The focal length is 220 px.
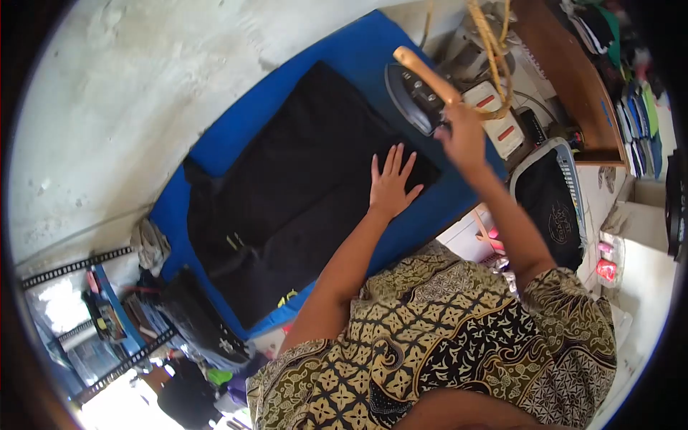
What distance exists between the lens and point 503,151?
0.488 m

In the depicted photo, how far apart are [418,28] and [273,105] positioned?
0.548 m

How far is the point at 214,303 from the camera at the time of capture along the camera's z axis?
0.590 m

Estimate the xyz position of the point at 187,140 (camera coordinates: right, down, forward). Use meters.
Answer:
(-0.459, -0.188, 0.493)

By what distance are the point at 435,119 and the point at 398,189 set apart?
0.188 m

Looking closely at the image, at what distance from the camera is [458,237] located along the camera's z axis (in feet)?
3.876

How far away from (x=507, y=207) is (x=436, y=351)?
24.0 cm

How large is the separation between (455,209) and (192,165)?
0.745m

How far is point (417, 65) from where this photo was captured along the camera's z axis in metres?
0.364

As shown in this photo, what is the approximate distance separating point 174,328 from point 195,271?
30.1 centimetres

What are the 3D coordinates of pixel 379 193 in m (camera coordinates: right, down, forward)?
(0.071, -0.027, 0.473)

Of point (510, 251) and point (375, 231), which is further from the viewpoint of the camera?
point (375, 231)

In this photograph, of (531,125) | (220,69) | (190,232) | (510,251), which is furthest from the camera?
(531,125)

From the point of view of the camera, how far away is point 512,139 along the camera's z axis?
1.587 feet

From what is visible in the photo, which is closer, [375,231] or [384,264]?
[375,231]

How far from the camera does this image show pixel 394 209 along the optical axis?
463 mm

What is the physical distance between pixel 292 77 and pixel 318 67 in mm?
70

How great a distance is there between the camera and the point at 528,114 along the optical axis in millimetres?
885

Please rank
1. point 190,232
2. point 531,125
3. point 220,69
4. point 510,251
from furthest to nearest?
1. point 531,125
2. point 190,232
3. point 220,69
4. point 510,251

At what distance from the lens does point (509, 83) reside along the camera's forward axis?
338 millimetres

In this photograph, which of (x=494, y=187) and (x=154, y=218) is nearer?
(x=494, y=187)

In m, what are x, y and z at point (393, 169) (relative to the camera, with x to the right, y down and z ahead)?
(0.106, -0.080, 0.483)

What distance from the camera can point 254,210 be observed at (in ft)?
1.736
